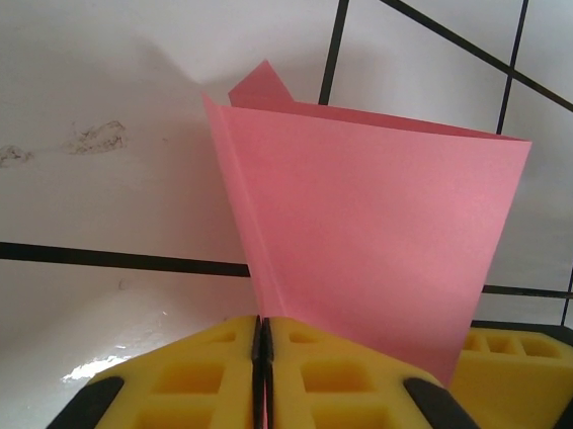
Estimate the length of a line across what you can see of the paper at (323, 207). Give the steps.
Physical size ≈ 7.3 cm
Edges: (223, 173), (489, 263)
Size in the image = √((489 - 223)² + (263 - 173)²) = 281 px
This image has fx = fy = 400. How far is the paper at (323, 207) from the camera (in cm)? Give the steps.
Distance = focal length × physical size / size in the image = 400 × 7.3 / 281 = 10.4 cm
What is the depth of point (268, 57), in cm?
11.9
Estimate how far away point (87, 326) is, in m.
0.10
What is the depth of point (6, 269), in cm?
9.2
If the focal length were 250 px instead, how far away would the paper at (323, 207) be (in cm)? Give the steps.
Distance = focal length × physical size / size in the image = 250 × 7.3 / 281 = 6.5 cm
